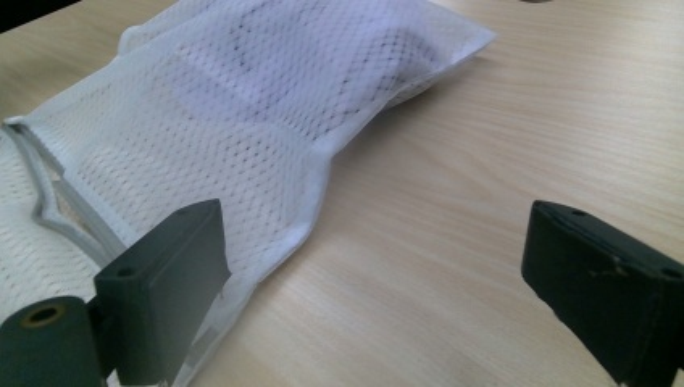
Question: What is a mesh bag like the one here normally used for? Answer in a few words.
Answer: Holding laundry or small items

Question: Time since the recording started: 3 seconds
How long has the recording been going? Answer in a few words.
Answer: 3 seconds

Question: Compute the depth of the spot at (31,341) in camera coordinates.
Answer: 51 mm

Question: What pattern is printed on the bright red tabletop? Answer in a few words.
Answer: The tabletop is light wood-coloured, not red.

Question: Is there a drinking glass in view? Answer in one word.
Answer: No

